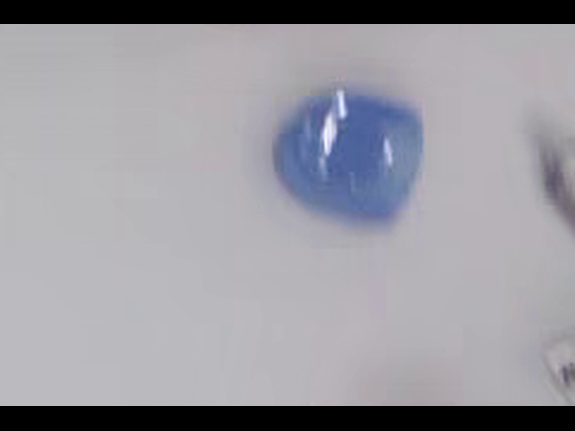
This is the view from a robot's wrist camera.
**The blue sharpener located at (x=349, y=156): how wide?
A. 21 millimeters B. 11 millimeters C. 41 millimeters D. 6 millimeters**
C.

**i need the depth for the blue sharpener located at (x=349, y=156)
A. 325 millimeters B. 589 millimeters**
A.

